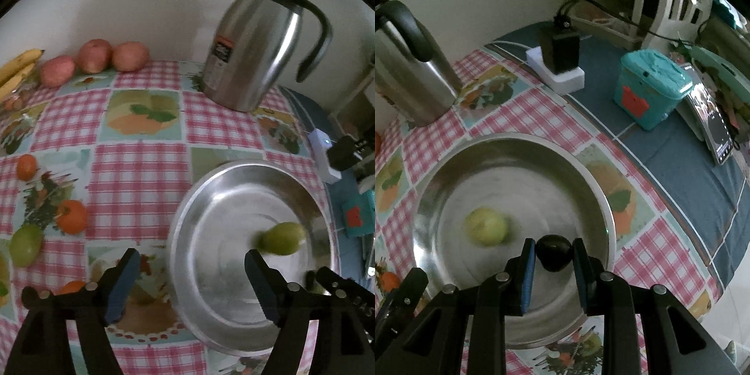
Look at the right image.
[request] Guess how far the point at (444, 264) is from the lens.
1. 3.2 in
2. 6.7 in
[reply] 2
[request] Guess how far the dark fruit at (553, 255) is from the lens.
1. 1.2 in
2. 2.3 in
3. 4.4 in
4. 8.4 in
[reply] 3
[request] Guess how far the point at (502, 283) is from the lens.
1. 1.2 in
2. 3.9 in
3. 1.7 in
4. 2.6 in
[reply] 4
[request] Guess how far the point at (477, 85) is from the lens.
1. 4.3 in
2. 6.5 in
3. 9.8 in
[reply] 3
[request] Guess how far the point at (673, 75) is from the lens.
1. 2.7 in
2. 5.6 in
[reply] 2
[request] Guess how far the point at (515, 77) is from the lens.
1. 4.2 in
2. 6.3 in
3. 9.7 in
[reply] 3
